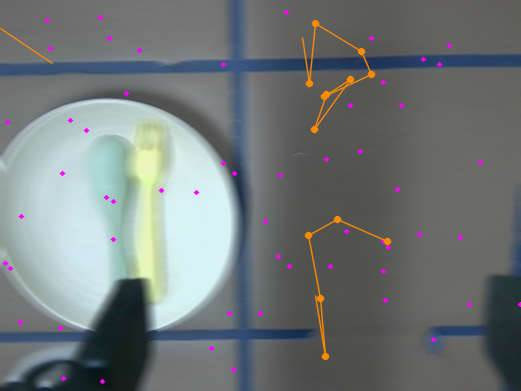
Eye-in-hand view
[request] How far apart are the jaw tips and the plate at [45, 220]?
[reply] The gap is 37.7 cm.
